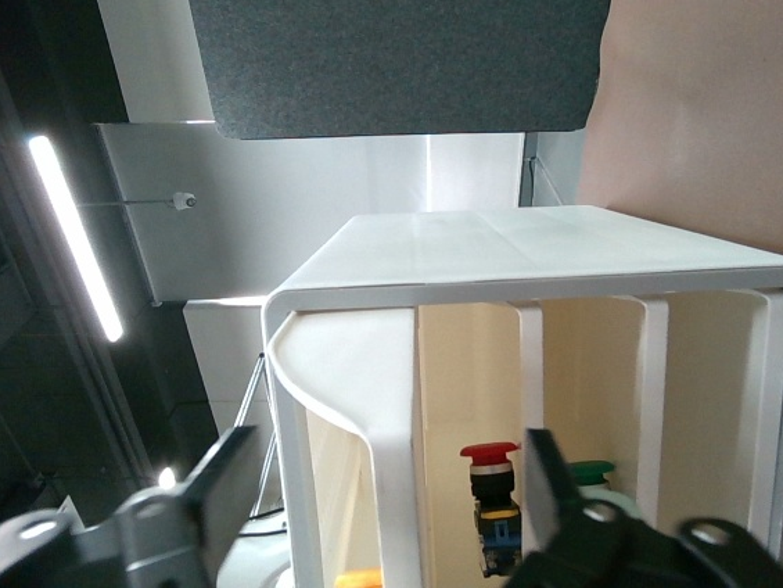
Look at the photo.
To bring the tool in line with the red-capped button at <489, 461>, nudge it right.
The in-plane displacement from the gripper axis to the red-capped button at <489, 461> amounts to 53 mm right and 83 mm down.
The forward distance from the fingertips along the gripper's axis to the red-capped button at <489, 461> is 177 mm.
